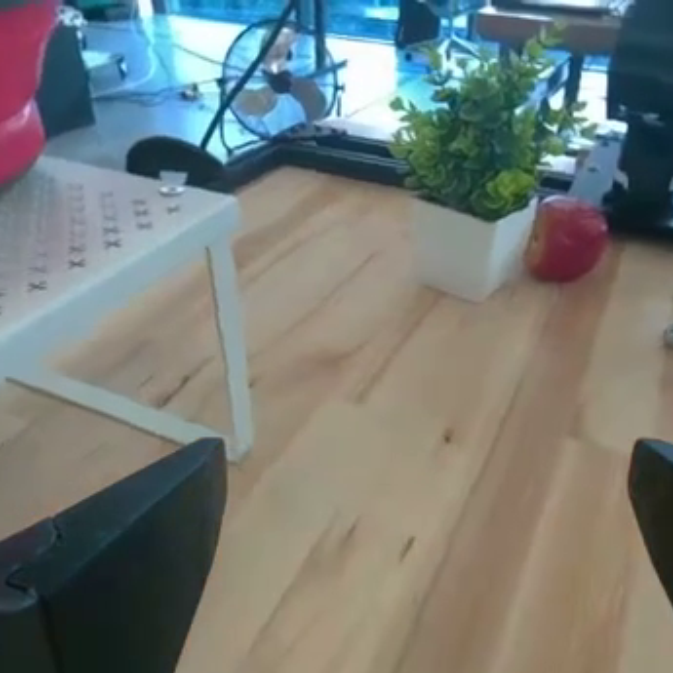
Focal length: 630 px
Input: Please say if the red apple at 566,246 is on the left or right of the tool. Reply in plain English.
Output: With the gripper as reference, the red apple at 566,246 sits to the right.
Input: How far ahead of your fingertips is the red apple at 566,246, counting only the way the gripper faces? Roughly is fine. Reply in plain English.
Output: Depth-wise, along the approach, the red apple at 566,246 lies in front of the fingers by 37 cm.
